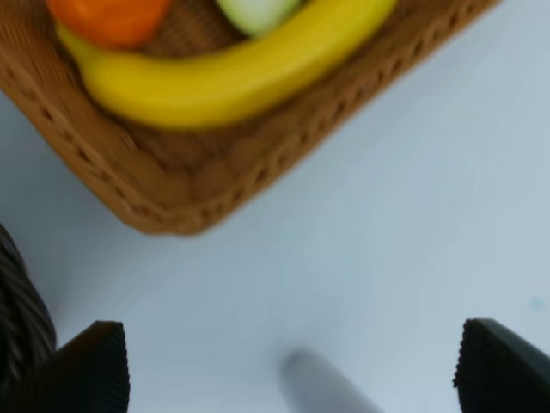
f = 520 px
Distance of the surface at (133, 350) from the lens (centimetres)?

28.8

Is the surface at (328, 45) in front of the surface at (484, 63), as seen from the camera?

Yes

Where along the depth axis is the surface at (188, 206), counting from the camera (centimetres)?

23.2

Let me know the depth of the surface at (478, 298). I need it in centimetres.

31.4

